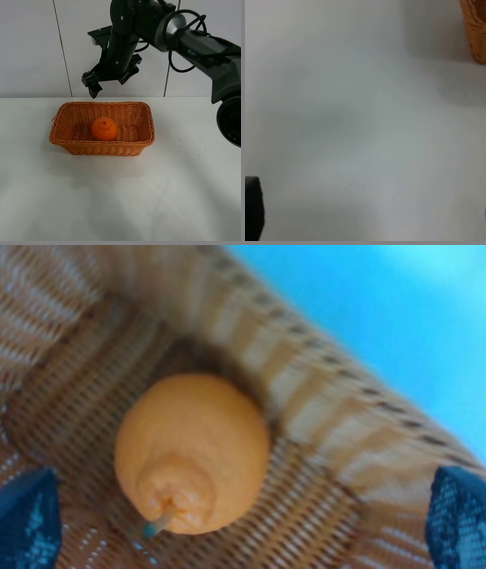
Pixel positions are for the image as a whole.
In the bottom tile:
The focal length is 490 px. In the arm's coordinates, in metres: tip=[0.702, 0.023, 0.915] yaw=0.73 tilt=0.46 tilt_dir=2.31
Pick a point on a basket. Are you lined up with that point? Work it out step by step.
Basket: at (89, 253)
Going straight down, the gripper lands at: (236, 454)
Offset right in the picture: about -0.078 m
Offset up in the picture: about 0.109 m
Picture right, in the arm's axes = (cos(yaw), sin(yaw)) = (cos(0.73), sin(0.73)) = (0.745, 0.667)
Picture up, in the arm's axes = (-sin(yaw), cos(yaw)) = (-0.667, 0.745)
Move = offset right * picture right + offset up * picture up = -0.078 * (0.745, 0.667) + 0.109 * (-0.667, 0.745) = (-0.131, 0.029) m
Goal = tip + move = (0.702, 0.023) + (-0.131, 0.029) = (0.571, 0.052) m
Distance to move = sqrt((-0.131)^2 + 0.029^2) = 0.134 m
Lined up (within 0.02 m)? 0.134 >= 0.02, so no
